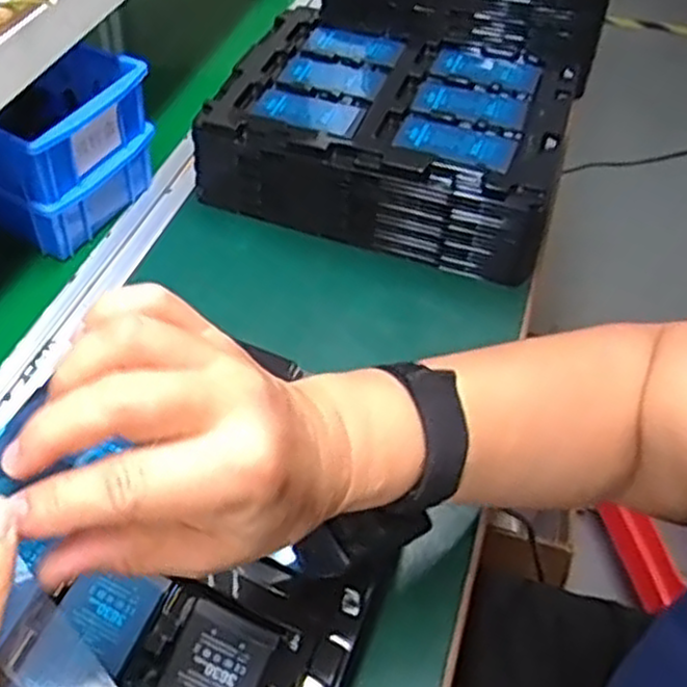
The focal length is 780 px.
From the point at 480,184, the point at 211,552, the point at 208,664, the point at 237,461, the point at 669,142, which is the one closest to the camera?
the point at 237,461

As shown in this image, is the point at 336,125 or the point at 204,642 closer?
the point at 204,642

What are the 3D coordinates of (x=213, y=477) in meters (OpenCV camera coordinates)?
(-0.041, 0.041, 0.244)

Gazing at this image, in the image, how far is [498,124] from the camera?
618 millimetres

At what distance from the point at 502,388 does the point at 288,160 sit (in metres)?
0.291

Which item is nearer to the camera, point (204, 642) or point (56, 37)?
point (204, 642)

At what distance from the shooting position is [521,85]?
658mm

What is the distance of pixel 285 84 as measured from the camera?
643 millimetres

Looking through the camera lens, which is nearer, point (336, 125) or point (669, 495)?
point (669, 495)

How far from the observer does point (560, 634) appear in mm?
600

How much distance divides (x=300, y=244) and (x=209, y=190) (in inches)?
3.65

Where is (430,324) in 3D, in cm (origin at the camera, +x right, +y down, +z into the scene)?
(6.5, -1.6, 61.4)

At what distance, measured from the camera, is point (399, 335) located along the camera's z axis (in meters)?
0.617

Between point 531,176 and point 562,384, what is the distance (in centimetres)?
24.6

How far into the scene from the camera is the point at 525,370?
1.266 ft

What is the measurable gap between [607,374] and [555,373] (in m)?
0.025

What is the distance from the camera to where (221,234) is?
63.0cm

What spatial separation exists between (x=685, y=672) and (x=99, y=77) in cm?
55.9

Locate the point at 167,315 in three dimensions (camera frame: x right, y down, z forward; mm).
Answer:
(-61, -10, 264)

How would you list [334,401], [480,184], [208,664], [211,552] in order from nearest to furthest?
1. [211,552]
2. [334,401]
3. [208,664]
4. [480,184]

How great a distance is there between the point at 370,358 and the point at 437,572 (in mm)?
190

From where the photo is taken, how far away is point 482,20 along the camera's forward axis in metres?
0.763

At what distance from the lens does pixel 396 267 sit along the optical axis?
2.057 feet
